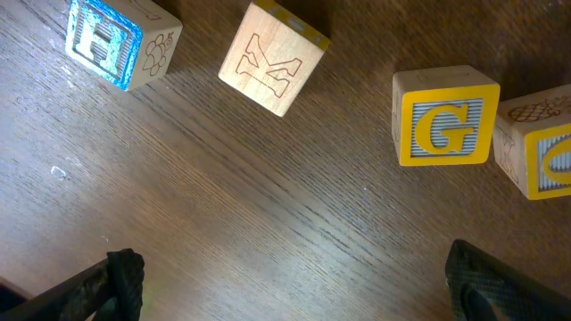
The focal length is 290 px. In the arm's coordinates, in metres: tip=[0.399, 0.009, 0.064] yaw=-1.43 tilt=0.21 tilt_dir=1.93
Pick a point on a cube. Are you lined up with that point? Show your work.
Cube: pixel (444, 97)
Spot straight below the gripper: (311, 162)
Error right in the picture ≈ 0.048 m
Error up in the picture ≈ 0.047 m
Picture right, in the arm's axes = (cos(yaw), sin(yaw)) = (cos(-1.43), sin(-1.43)) = (0.140, -0.990)
Picture up, in the arm's axes = (-sin(yaw), cos(yaw)) = (0.990, 0.140)
Move = error right × picture right + error up × picture up = 0.048 × (0.140, -0.990) + 0.047 × (0.990, 0.140) = (0.053, -0.041) m
New position = tip + move = (0.399, 0.009) + (0.053, -0.041) = (0.452, -0.032) m
Length of the move = √(0.053² + (-0.041)²) = 0.067 m
Lined up (within 0.02 m)? 0.067 ≥ 0.02, so no
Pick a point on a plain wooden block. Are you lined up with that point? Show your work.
Plain wooden block: pixel (532, 130)
Spot straight below the gripper: (311, 162)
Error right in the picture ≈ 0.079 m
Error up in the picture ≈ 0.037 m
Picture right, in the arm's axes = (cos(yaw), sin(yaw)) = (cos(-1.43), sin(-1.43)) = (0.140, -0.990)
Picture up, in the arm's axes = (-sin(yaw), cos(yaw)) = (0.990, 0.140)
Move = error right × picture right + error up × picture up = 0.079 × (0.140, -0.990) + 0.037 × (0.990, 0.140) = (0.048, -0.073) m
New position = tip + move = (0.399, 0.009) + (0.048, -0.073) = (0.447, -0.064) m
Length of the move = √(0.048² + (-0.073)²) = 0.087 m
Lined up (within 0.02 m)? 0.087 ≥ 0.02, so no
